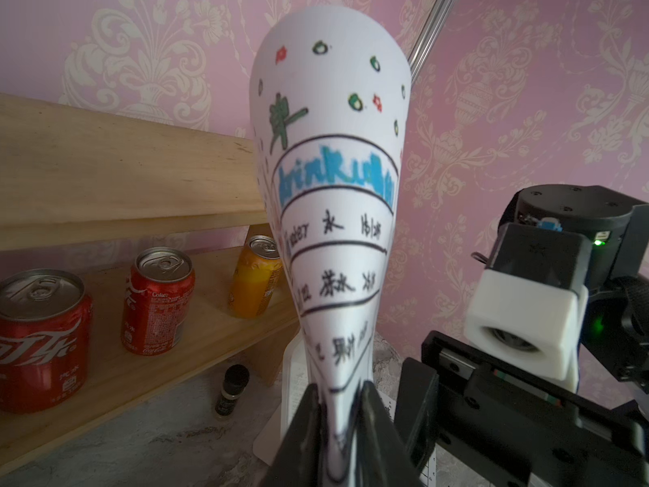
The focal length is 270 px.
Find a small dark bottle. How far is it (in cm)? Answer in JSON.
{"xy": [237, 374], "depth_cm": 47.6}
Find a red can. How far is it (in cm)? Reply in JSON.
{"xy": [37, 310], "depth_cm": 21.2}
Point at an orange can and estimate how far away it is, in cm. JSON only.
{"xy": [258, 268], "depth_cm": 38.7}
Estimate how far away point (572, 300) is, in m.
0.092
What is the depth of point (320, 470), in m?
0.068
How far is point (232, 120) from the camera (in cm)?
47.9
